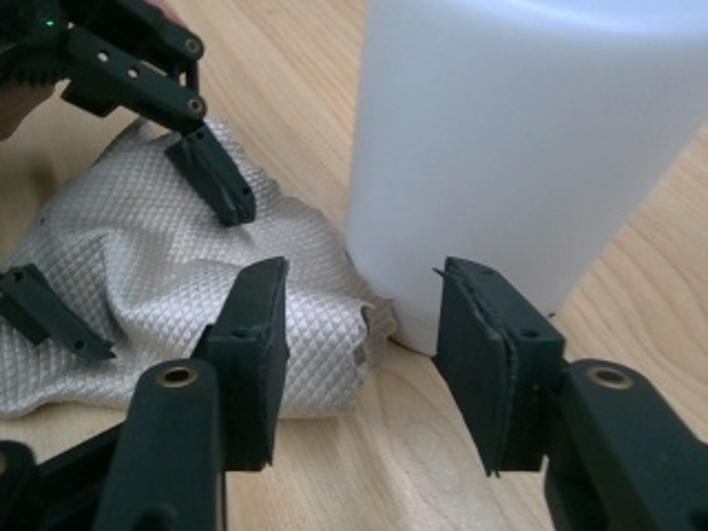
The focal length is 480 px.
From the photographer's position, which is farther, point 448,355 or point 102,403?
point 102,403

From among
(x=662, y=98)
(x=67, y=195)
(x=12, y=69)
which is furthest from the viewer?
(x=67, y=195)

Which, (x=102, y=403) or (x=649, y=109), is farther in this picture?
(x=102, y=403)

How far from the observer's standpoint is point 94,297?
0.515 feet

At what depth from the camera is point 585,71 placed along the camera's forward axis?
0.084 metres

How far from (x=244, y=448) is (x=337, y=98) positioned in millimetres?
221

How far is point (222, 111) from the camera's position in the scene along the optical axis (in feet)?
0.820

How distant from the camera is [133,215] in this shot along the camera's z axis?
0.567 feet

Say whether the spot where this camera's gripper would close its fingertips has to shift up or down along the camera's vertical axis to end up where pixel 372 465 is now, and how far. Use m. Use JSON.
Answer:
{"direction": "down", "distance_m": 0.055}

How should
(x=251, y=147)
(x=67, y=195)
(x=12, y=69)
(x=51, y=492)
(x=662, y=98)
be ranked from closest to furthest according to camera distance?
(x=51, y=492)
(x=662, y=98)
(x=12, y=69)
(x=67, y=195)
(x=251, y=147)

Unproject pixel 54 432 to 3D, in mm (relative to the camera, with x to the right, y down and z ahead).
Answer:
(-100, 56, 152)

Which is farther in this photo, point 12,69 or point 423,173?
point 12,69

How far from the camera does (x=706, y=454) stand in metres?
0.056

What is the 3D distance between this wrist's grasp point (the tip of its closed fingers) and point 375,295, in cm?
5.1

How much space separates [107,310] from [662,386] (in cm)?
19.4

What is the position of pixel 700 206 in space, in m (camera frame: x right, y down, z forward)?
(0.156, -0.026, 0.226)

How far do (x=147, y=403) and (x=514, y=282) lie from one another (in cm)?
10.2

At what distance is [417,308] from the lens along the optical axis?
0.152 meters

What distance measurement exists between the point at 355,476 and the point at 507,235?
91mm

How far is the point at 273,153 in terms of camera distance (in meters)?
0.233

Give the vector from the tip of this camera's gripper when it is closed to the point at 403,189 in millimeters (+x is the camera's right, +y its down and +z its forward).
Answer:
(11, -28, 9)

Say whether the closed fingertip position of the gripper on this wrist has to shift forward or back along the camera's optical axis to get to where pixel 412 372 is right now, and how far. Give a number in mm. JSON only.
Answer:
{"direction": "forward", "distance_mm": 59}

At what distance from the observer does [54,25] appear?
13.4 cm

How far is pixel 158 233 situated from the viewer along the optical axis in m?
0.175

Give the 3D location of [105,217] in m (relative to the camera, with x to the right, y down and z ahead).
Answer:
(-0.090, -0.017, 0.167)

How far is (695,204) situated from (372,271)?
6.57 inches
